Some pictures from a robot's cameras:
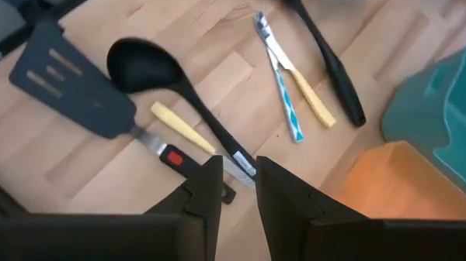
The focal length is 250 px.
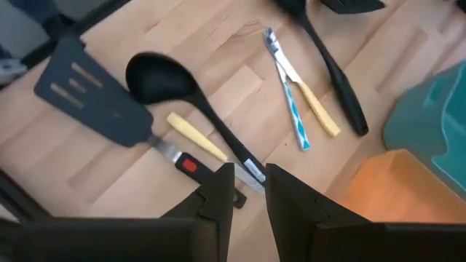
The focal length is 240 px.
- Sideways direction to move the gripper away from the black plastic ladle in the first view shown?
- Right
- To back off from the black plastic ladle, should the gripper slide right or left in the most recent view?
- Right
